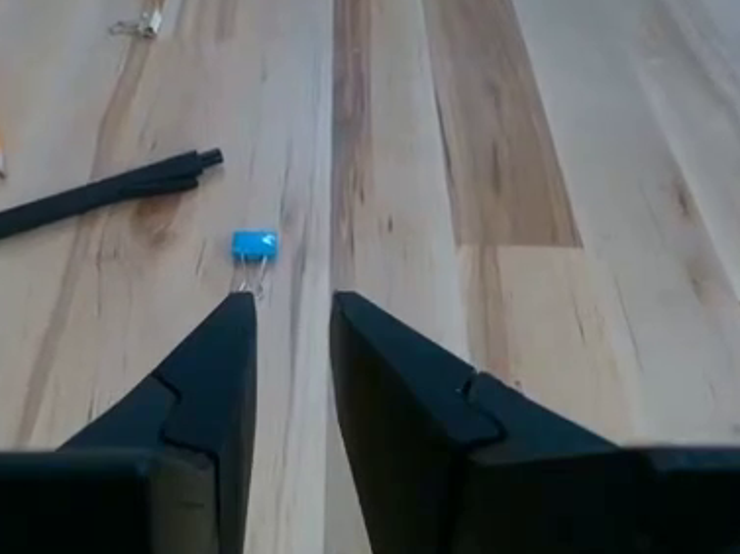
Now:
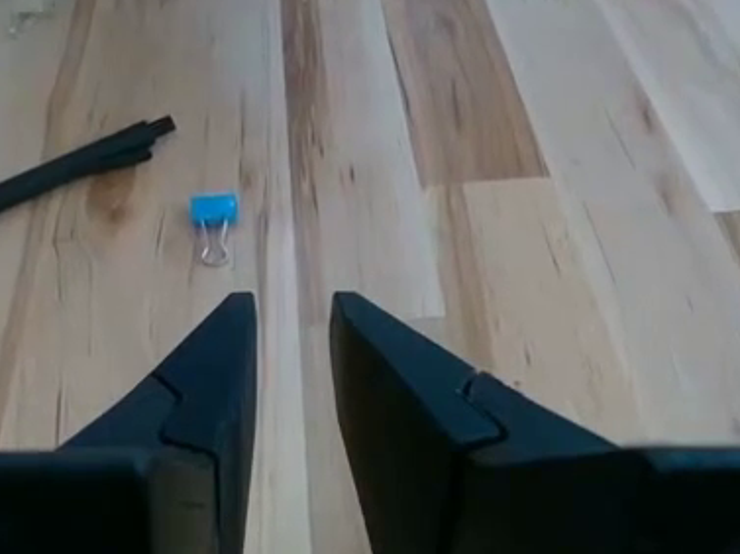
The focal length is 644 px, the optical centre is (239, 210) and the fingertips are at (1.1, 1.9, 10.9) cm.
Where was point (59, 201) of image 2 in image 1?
[105, 220]
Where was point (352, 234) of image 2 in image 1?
[386, 283]
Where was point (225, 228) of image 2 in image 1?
[263, 263]
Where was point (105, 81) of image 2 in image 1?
[157, 109]
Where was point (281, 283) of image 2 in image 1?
[314, 321]
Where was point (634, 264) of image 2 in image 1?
[660, 344]
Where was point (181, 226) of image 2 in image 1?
[221, 258]
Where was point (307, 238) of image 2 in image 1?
[342, 282]
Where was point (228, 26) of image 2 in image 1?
[280, 68]
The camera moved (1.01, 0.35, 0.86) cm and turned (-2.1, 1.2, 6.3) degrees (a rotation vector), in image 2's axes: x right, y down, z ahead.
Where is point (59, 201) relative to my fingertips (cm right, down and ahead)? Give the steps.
Match in image 1: (105, 220)
Lens distortion: small
Corrected for the turn = (105, 220) rotated by (2.1, -1.2, -6.3) degrees = (92, 212)
Disparity in x = 92 - 59 = 33 px
Pixels from centre = 92 - 239 = -147 px
Depth = (focal length * move right - pixels from centre * move ahead) / disparity = (644 * 1.01 - (-147) * 0.86) / 33 = (650.44 - (-126.42)) / 33 = 776.86 / 33 = 23.5 cm
Right of the camera = (x - centre x) * depth / focal length = (59 - 239) * 23.5 / 644 = -6.6 cm
Down from the camera = (y - centre y) * depth / focal length = (201 - 210) * 23.5 / 644 = -0.3 cm
Offset = (right, down, depth) - fingertips = (-6.6, -0.3, 23.5) - (1.1, 1.9, 10.9) = (-7.7, -2.2, 12.6) cm
Is that point where the fingertips would close? no
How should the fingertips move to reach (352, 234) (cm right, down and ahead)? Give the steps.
Match in image 1: (386, 283)
Lens distortion: small
Corrected for the turn = (386, 283) rotated by (2.1, -1.2, -6.3) degrees = (377, 243)
Disparity in x = 377 - 352 = 25 px
Pixels from centre = 377 - 239 = 138 px
Depth = (focal length * move right - pixels from centre * move ahead) / disparity = (644 * 1.01 - 138 * 0.86) / 25 = (650.44 - 118.68) / 25 = 531.76 / 25 = 21.3 cm
Right of the camera = (x - centre x) * depth / focal length = (352 - 239) * 21.3 / 644 = 3.7 cm
Down from the camera = (y - centre y) * depth / focal length = (234 - 210) * 21.3 / 644 = 0.8 cm
Offset = (right, down, depth) - fingertips = (3.7, 0.8, 21.3) - (1.1, 1.9, 10.9) = (2.6, -1.1, 10.4) cm
Is that point where the fingertips would close? no
